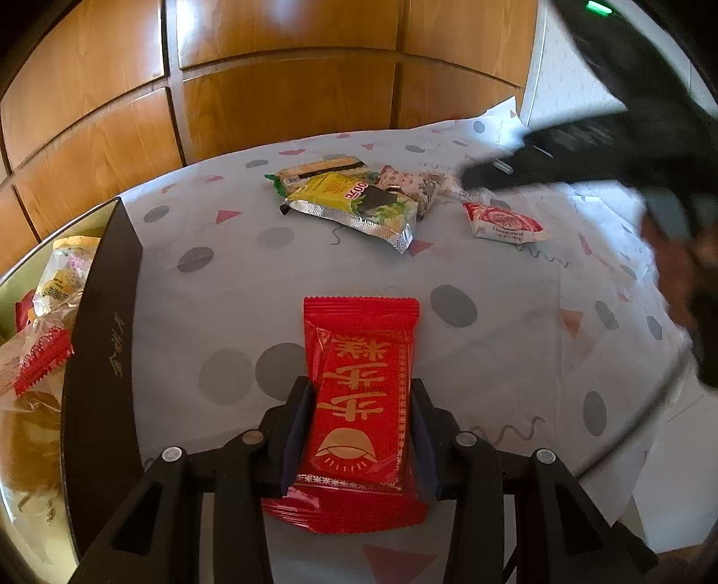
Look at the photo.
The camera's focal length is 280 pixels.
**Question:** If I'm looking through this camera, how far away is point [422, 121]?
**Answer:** 46.3 centimetres from the camera.

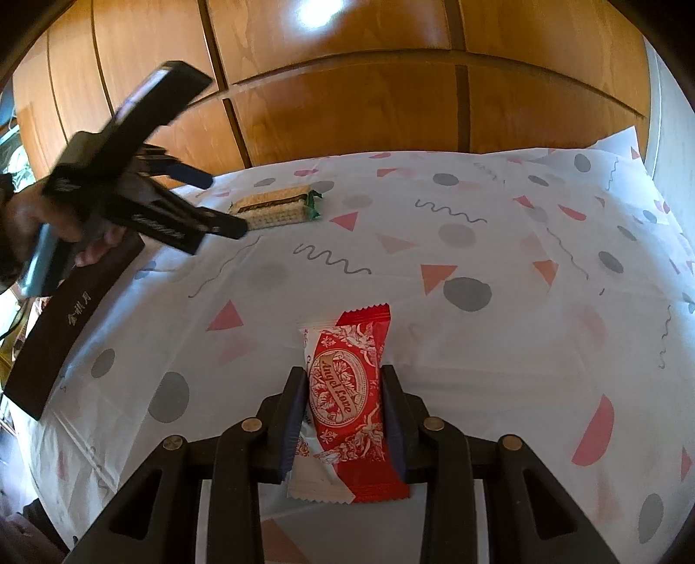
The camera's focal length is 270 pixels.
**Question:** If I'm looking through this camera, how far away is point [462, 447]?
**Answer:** 6.4 centimetres from the camera.

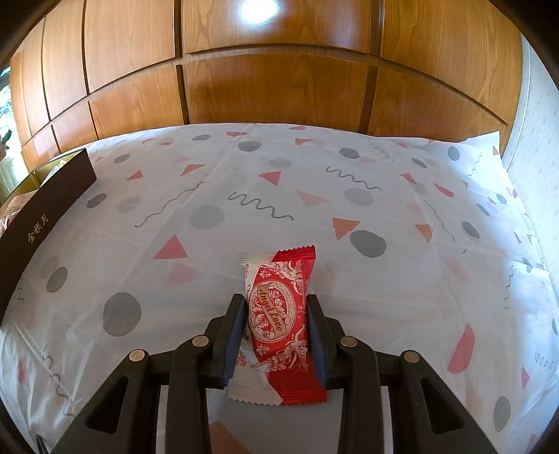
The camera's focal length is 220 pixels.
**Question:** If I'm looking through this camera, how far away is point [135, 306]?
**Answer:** 11.6 centimetres from the camera.

